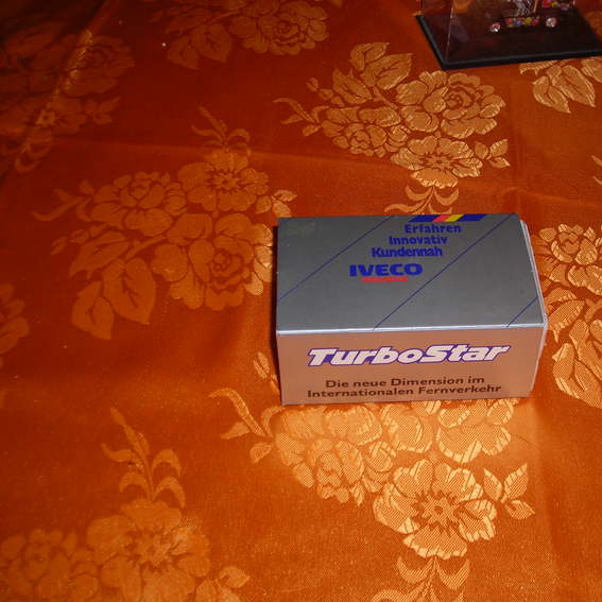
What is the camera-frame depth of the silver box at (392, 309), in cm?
34.4
